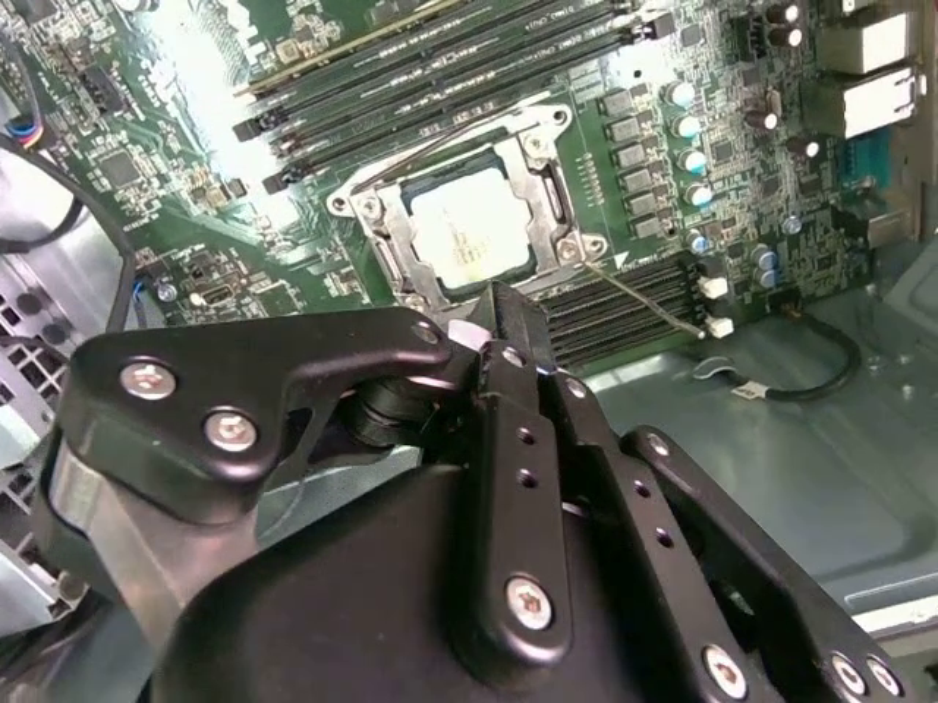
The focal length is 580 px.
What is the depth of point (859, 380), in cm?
22.3
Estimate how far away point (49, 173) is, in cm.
22.2
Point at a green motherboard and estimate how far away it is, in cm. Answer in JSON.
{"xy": [295, 157], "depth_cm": 22.9}
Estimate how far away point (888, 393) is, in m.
0.21
